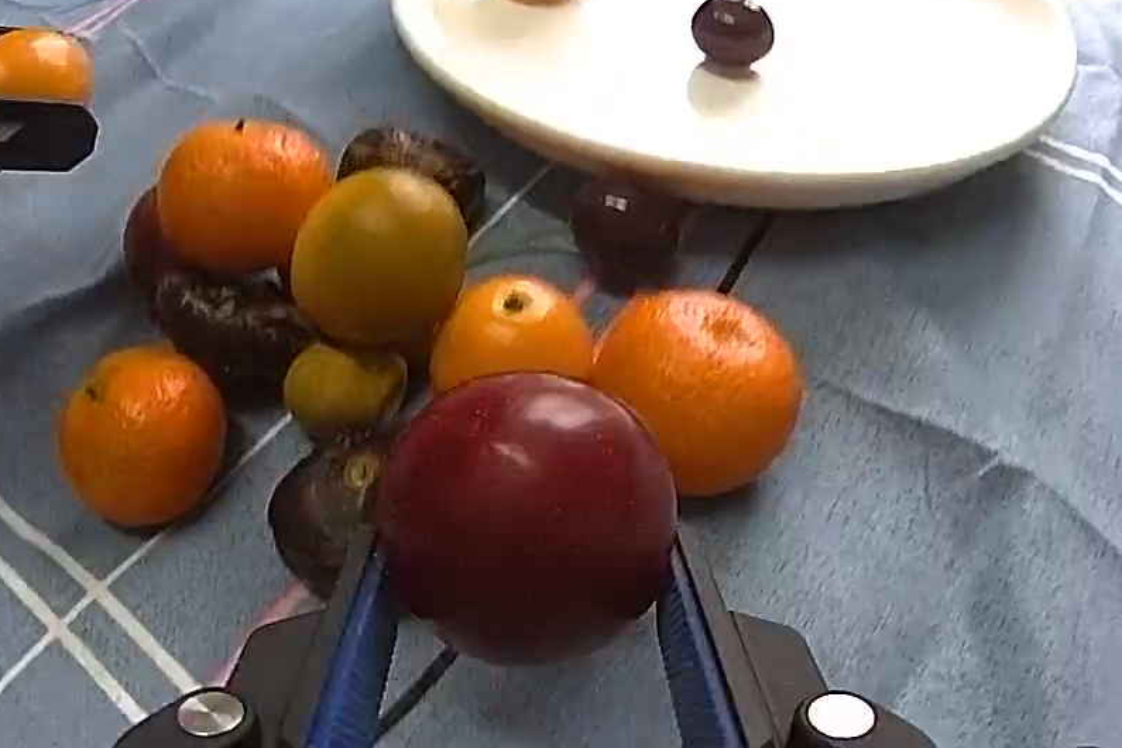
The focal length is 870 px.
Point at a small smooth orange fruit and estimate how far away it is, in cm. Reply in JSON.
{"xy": [511, 322], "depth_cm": 18.3}
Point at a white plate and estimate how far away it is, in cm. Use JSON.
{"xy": [919, 61], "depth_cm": 29.3}
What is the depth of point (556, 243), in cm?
25.0
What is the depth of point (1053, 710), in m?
0.144
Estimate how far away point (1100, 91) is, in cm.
29.1
